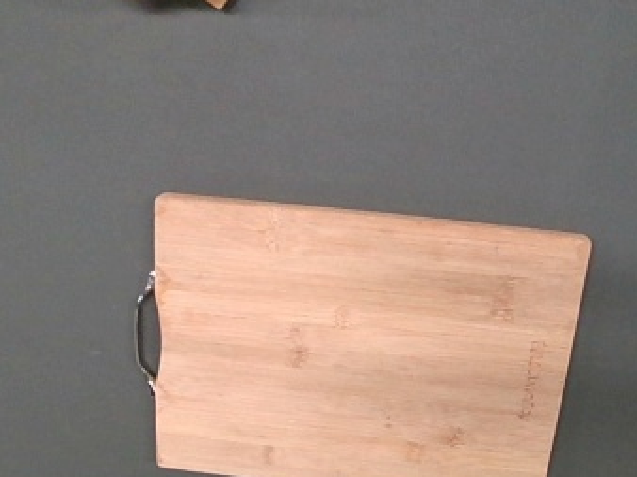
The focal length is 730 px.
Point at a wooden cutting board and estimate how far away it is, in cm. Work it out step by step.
Location: (353, 351)
Edges: (160, 329), (563, 373)
Apparent size = √((563 - 160)² + (373 - 329)²) = 405 px
Physical size ≈ 32.4 cm
Depth = focal length · physical size / apparent size = 730 · 32.4 / 405 = 58.4 cm
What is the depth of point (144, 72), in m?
0.541
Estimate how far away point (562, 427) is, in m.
0.600
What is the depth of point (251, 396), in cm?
60.4
